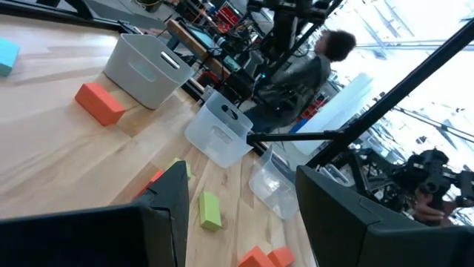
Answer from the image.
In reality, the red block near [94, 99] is four centimetres wide.
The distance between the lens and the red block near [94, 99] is thirty-five centimetres.
